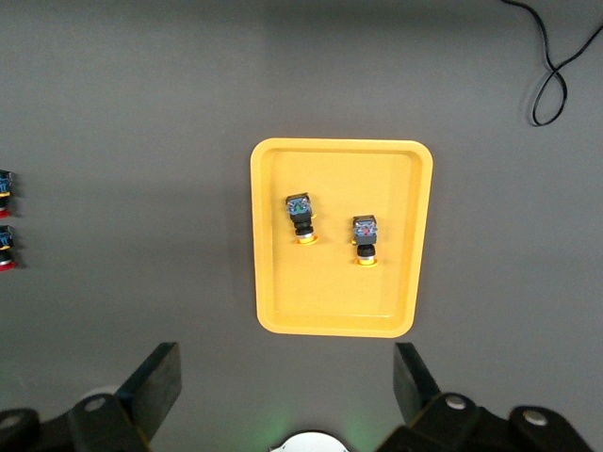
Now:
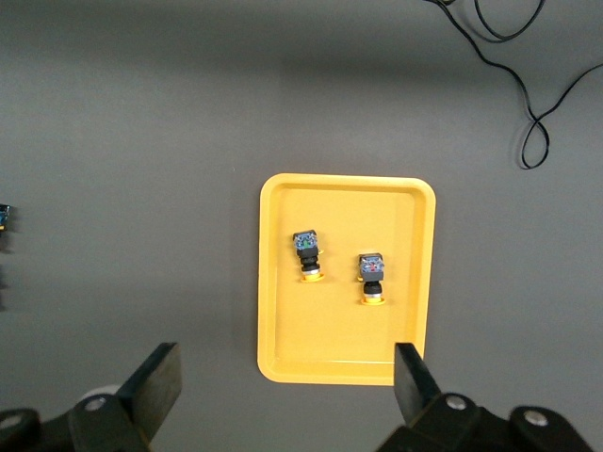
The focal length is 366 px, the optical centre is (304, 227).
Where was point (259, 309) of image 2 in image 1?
[256, 269]
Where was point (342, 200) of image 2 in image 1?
[336, 162]
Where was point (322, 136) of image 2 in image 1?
[314, 93]
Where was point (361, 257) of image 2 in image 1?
[354, 220]
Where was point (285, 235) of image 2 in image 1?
[278, 198]
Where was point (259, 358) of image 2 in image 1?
[258, 312]
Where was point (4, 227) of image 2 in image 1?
[10, 193]
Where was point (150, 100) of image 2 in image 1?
[131, 58]
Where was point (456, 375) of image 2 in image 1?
[446, 328]
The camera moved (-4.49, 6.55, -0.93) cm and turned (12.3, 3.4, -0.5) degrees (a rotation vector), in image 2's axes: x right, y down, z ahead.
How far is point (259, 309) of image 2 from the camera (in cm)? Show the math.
In image 1: (256, 269)
Lens distortion: small
With the camera's turn undone = (256, 269) rotated by (-12.3, -3.4, 0.5) degrees = (230, 352)
Disparity in y = 352 - 309 = 43 px
Pixels from centre = 352 - 227 = 125 px
Depth = (focal length * move down - pixels from centre * move ahead) / disparity = (366 * 6.55 - 125 * (-0.93)) / 43 = (2397.3 - (-116.25)) / 43 = 2513.55 / 43 = 58.5 cm
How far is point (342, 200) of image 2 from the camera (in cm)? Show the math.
In image 1: (336, 162)
Lens distortion: small
With the camera's turn undone = (336, 162) rotated by (-12.3, -3.4, 0.5) degrees = (314, 242)
Disparity in y = 242 - 200 = 42 px
Pixels from centre = 242 - 227 = 15 px
Depth = (focal length * move down - pixels from centre * move ahead) / disparity = (366 * 6.55 - 15 * (-0.93)) / 42 = (2397.3 - (-13.95)) / 42 = 2411.25 / 42 = 57.4 cm
